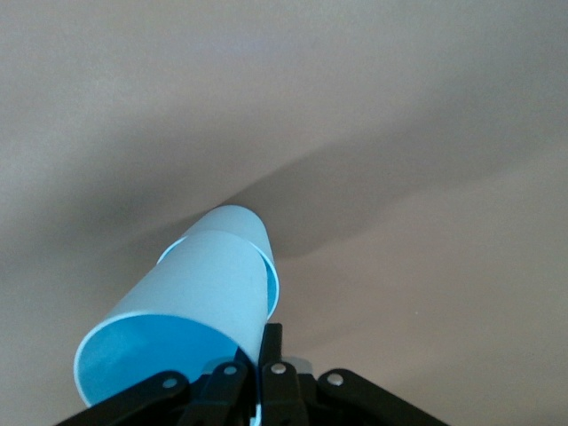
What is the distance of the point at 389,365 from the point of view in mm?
357

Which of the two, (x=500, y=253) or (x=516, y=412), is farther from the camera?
(x=516, y=412)

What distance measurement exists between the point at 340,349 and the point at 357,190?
17.2 cm

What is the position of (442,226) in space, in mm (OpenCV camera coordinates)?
(129, 10, 283)

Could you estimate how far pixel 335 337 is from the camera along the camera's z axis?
0.335 meters

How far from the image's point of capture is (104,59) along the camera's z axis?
0.716 ft

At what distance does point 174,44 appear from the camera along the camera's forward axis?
21.6 cm

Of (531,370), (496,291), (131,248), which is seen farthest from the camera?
(531,370)

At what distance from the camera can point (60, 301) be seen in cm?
30.4

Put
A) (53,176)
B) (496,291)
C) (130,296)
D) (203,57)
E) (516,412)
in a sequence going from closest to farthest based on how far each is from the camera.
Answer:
(130,296), (203,57), (53,176), (496,291), (516,412)

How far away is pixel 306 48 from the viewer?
219 millimetres

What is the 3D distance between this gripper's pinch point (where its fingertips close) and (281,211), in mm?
124

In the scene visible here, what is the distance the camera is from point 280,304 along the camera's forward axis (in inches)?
12.35

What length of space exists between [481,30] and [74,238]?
332 millimetres

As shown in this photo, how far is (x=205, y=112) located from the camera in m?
0.235

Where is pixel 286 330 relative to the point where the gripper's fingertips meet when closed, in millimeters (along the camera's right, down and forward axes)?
(11, 51, 164)

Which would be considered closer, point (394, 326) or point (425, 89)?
point (425, 89)

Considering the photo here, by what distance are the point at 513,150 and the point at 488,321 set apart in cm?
17.4

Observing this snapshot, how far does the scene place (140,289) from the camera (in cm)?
13.6

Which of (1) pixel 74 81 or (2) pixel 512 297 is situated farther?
(2) pixel 512 297

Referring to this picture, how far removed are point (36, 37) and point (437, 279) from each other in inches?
13.75

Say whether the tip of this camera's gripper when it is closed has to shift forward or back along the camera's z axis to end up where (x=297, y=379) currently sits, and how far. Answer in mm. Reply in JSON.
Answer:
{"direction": "back", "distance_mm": 50}

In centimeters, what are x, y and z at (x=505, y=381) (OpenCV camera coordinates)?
(24.1, 18.4, 37.4)

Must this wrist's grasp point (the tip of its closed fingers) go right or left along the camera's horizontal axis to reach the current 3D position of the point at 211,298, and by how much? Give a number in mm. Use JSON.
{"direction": "left", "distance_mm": 18}

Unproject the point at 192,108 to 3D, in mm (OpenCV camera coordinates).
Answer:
(-64, -72, 234)

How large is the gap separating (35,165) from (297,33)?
0.209 metres

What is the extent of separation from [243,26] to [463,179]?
194 millimetres
